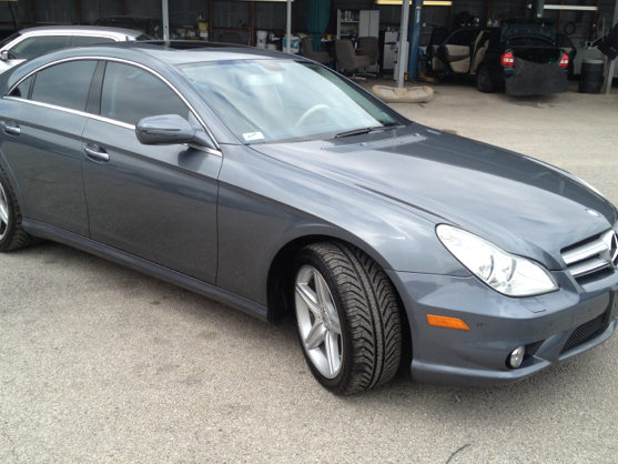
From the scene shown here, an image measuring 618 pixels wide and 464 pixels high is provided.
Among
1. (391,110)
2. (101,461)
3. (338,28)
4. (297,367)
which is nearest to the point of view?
(101,461)

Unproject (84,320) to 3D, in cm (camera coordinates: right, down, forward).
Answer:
(-126, 50, 359)

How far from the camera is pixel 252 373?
3.09 meters

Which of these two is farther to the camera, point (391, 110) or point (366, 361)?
point (391, 110)

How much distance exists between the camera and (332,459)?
2.48 meters

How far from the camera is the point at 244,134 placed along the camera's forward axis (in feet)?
10.7

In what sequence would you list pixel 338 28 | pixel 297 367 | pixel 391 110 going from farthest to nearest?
1. pixel 338 28
2. pixel 391 110
3. pixel 297 367

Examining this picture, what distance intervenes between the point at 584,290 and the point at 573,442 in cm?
61

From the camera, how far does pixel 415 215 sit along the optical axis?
8.66 ft

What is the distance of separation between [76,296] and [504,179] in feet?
8.45

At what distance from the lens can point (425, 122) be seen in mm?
11596

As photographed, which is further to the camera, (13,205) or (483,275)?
(13,205)

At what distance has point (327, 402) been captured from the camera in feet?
9.40

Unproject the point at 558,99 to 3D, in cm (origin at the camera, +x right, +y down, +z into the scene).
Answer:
(577, -307, 1499)

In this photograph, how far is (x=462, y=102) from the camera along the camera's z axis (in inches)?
564

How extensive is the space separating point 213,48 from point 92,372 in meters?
2.09

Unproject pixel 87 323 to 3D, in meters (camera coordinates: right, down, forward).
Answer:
(-1.24, 0.51, 3.55)

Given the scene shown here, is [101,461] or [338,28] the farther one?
[338,28]

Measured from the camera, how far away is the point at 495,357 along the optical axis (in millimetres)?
2495

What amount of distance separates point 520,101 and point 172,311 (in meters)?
12.6

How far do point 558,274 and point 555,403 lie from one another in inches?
25.9

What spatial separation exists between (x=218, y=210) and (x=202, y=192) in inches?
5.3

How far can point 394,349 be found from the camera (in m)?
2.69
